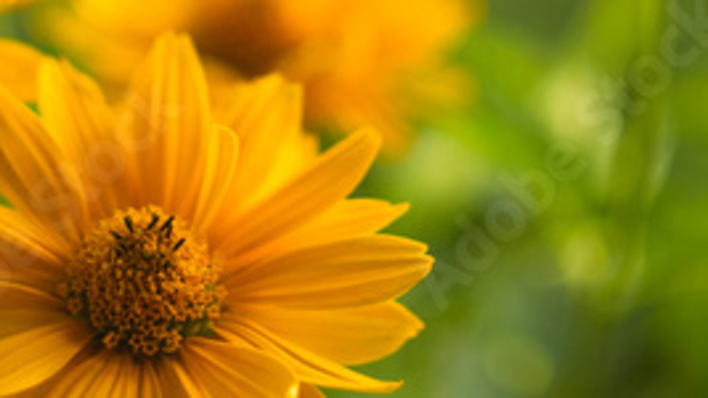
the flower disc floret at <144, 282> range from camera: 0.27 m
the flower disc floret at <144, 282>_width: 0.02 m
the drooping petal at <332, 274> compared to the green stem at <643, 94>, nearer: The drooping petal
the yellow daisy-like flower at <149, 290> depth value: 0.27 m
